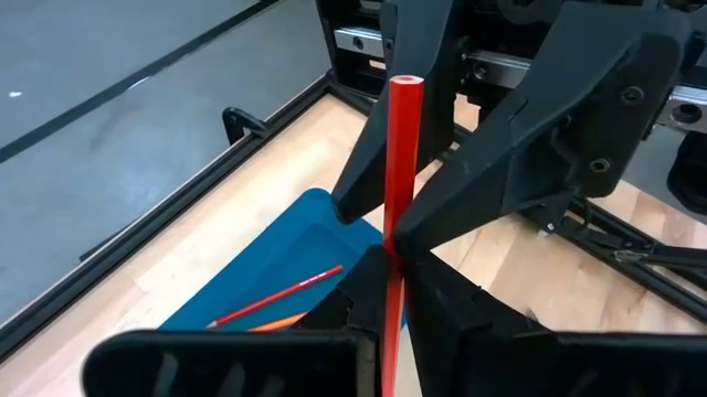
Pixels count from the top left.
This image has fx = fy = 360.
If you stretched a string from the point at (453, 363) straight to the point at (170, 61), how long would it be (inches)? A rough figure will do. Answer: about 83 in
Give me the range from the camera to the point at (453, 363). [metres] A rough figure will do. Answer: about 0.07 m
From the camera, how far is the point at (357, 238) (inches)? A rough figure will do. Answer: about 18 in
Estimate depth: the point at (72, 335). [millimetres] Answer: about 384 mm
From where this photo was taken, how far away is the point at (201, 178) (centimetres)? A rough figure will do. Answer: about 49 cm
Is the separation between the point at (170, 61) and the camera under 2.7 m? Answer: yes
